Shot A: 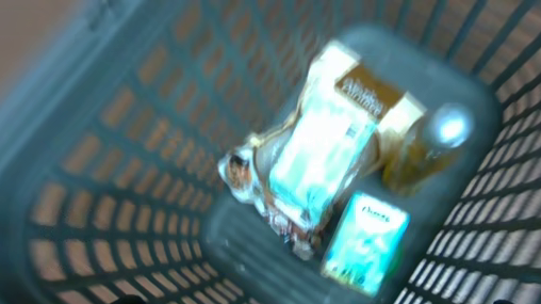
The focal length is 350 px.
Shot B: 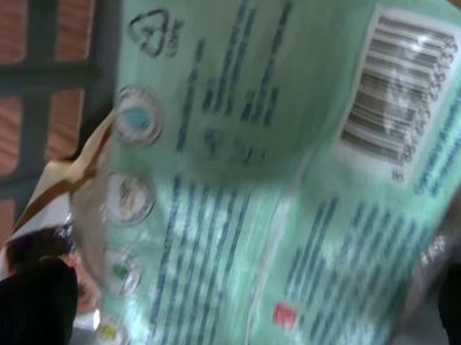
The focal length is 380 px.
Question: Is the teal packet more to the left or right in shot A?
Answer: Right

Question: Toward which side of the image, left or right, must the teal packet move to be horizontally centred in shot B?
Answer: Left

